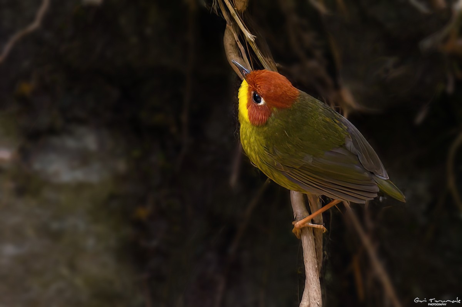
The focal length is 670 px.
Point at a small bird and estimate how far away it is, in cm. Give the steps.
Pixel: (307, 144)
Endpoints: (232, 60), (404, 201)
Size in pixels = √((404 - 232)² + (201 - 60)²) = 222 px
Actual size ≈ 9.0 cm
Distance from the camera = focal length × actual size / size in pixels = 670 × 9.0 / 222 = 27.2 cm
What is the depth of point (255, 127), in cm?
27.7
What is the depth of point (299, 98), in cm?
27.5
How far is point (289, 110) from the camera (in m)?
0.273
